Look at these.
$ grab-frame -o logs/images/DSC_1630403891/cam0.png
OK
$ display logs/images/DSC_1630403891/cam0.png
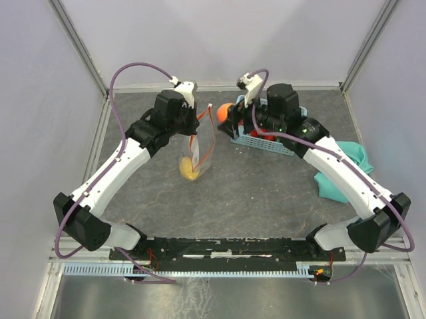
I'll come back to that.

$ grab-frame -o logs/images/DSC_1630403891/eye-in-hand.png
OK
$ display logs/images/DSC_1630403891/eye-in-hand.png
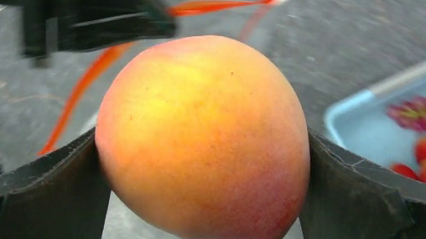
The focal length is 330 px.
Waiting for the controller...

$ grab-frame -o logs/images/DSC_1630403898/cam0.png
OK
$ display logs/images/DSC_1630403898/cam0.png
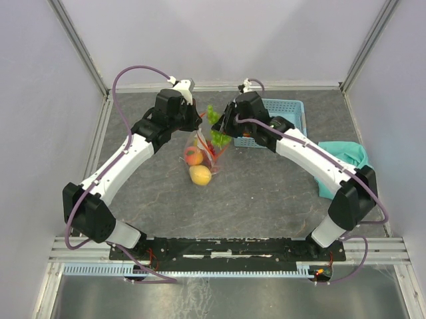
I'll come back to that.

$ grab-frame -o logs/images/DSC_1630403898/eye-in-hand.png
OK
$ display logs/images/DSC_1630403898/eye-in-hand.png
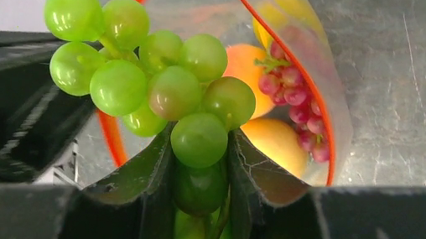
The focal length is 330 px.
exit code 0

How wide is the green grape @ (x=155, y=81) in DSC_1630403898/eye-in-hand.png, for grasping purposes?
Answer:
Roughly 19 mm.
